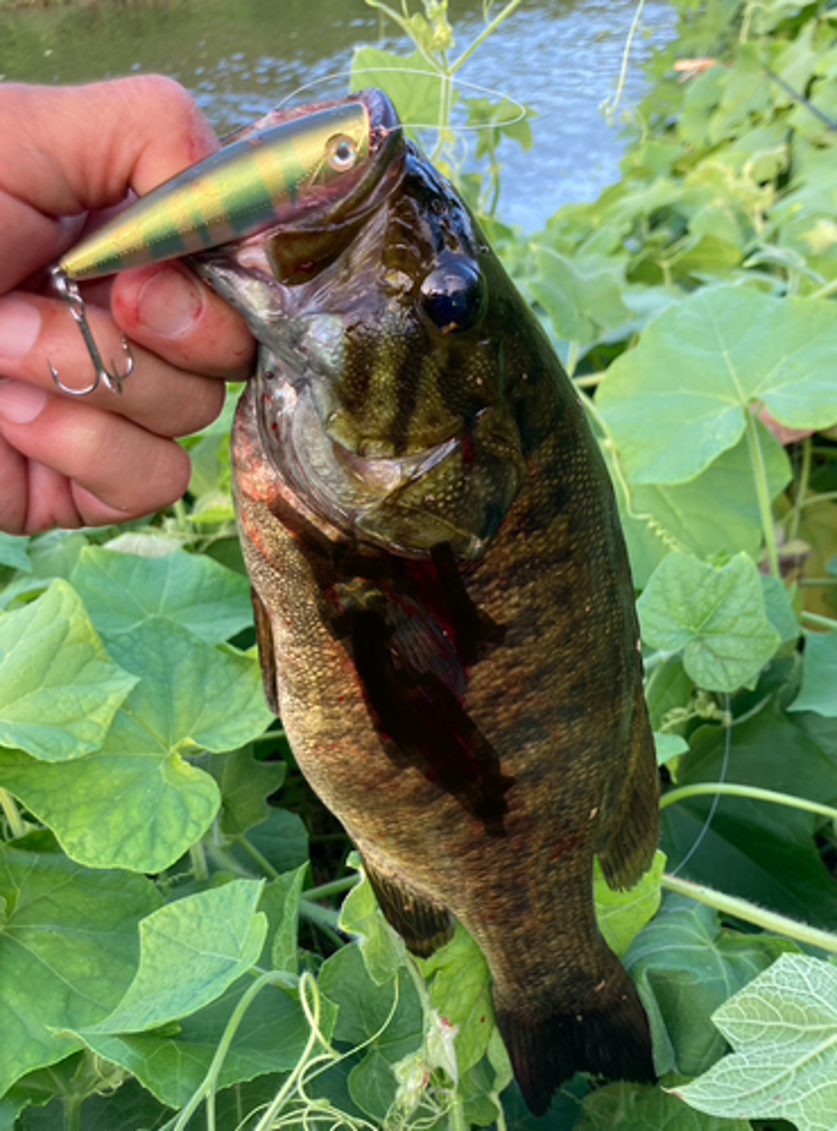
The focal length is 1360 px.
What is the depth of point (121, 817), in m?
0.413
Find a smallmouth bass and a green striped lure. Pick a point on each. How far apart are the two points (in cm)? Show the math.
Smallmouth bass: pixel (446, 598), depth ≈ 35.6 cm
Green striped lure: pixel (236, 200), depth ≈ 30.0 cm
Difference across the image ≈ 10.1 cm
Depth difference = 35.6 - 30.0 = 5.6 cm
Distance = sqrt(difference across the image^2 + depth difference^2) = sqrt(10.1^2 + 5.6^2) = 11.5 cm
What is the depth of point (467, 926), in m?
0.420
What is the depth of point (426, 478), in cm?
33.5
